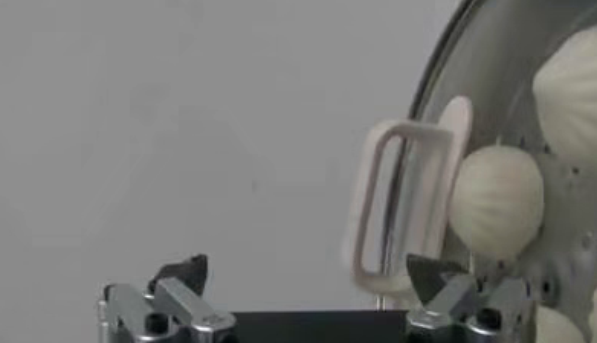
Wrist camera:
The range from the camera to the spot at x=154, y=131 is 0.58 meters.
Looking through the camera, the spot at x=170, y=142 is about 0.58 meters away.
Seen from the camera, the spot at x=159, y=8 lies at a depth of 0.56 meters.
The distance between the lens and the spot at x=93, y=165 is 0.57 meters.
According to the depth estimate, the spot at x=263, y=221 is 0.60 meters from the camera.
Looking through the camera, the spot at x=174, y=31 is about 0.57 meters away.
